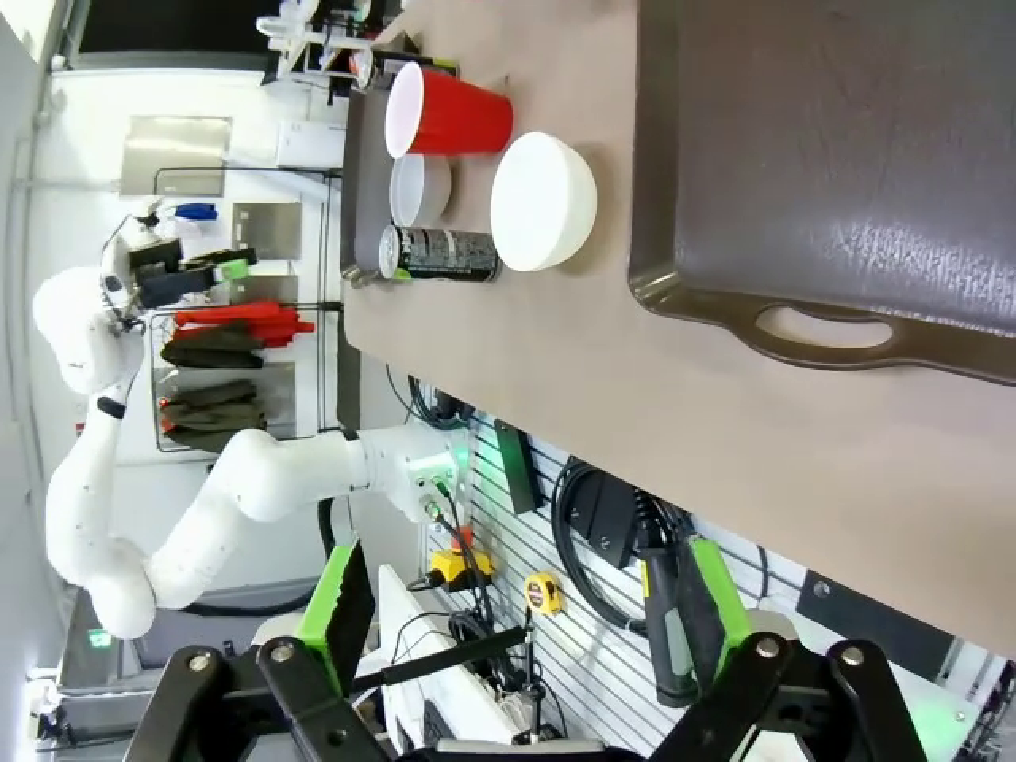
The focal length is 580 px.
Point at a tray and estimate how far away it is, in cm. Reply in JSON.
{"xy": [827, 167], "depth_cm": 26.7}
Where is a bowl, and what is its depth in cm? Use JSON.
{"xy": [545, 183], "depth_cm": 41.5}
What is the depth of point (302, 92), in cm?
355.1
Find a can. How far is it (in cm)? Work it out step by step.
Pixel: (415, 253)
Endpoints: (439, 277), (440, 230)
Span in the image = sqrt((440 - 439)^2 + (277 - 230)^2) = 47 px
Physical span: about 4.6 cm
Depth = focal length * physical span / span in the image = 580 * 4.6 / 47 = 56.8 cm
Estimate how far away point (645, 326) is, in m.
0.411
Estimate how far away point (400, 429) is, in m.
1.006
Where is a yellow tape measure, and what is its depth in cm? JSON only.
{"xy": [545, 599], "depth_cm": 77.6}
